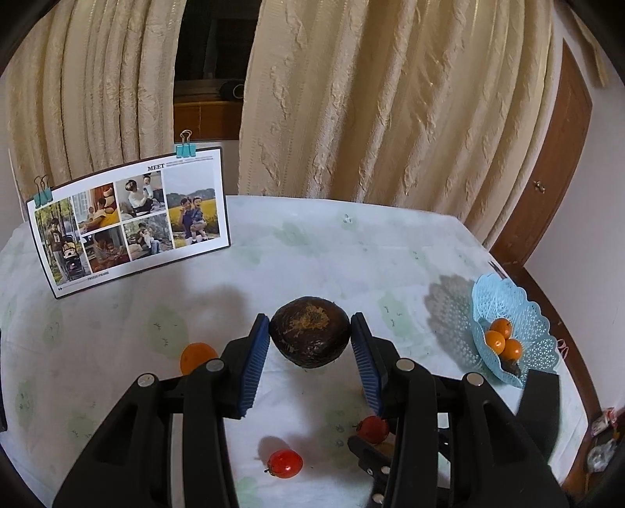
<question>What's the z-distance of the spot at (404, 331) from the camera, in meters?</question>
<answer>0.279</answer>
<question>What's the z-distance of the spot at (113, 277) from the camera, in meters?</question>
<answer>0.242</answer>
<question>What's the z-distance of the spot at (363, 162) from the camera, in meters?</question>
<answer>0.592</answer>
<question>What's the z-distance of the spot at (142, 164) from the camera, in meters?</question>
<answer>0.222</answer>
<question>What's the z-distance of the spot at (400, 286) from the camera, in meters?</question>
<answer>0.341</answer>
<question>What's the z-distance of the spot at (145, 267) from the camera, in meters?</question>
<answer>0.269</answer>
